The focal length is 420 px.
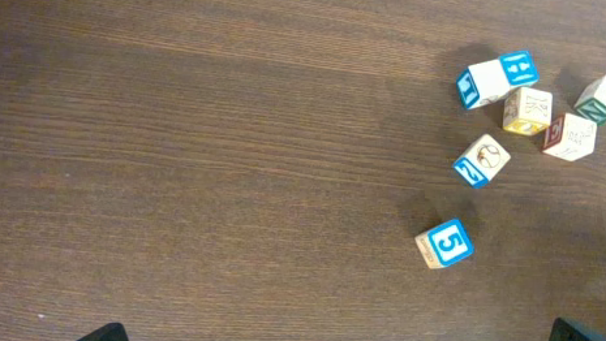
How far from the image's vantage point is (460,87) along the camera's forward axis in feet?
1.25

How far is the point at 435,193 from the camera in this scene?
1.191ft

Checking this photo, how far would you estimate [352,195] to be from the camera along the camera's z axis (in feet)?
1.18

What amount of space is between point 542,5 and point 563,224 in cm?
22.9

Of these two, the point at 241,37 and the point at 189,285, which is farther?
the point at 241,37

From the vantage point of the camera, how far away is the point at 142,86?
0.38m

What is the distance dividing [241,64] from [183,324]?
0.22 m

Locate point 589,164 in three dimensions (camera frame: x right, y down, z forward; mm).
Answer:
(273, -6, 378)

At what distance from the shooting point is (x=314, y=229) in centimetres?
35.0

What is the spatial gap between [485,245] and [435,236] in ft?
0.21

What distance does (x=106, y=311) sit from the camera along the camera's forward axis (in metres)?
0.33

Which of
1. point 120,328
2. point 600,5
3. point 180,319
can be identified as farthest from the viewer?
point 600,5

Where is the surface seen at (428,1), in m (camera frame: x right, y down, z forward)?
(0.124, -0.166, 0.416)

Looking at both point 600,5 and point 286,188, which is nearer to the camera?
point 286,188

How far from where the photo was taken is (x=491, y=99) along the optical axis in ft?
1.21

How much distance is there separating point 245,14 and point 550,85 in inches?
11.83

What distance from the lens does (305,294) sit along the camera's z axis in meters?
0.34

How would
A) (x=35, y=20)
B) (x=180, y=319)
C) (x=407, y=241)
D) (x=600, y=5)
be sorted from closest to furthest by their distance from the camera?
1. (x=180, y=319)
2. (x=407, y=241)
3. (x=35, y=20)
4. (x=600, y=5)

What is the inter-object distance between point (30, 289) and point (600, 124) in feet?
1.67

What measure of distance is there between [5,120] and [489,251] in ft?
1.36

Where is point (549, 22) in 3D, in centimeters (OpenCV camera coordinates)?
(25.3, -15.2, 41.9)

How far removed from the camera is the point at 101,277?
1.092 feet

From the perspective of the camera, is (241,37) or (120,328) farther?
(241,37)
